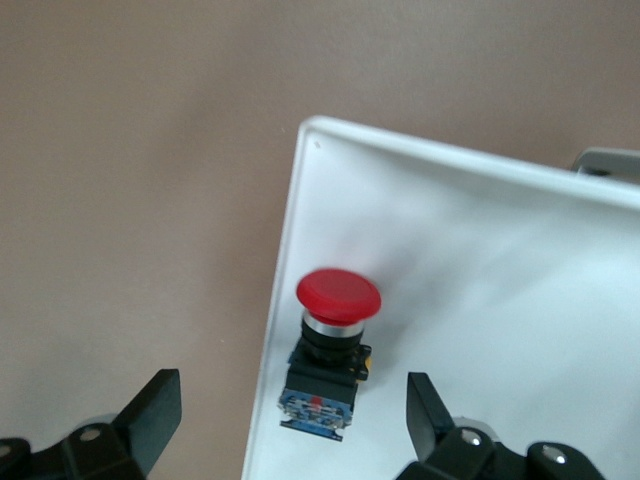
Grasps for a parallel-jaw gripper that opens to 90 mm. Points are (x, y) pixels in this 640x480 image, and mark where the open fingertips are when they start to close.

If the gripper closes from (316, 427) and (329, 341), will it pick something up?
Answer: No

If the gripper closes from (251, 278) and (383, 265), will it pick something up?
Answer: No

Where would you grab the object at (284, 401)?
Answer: [[275, 334], [392, 362]]

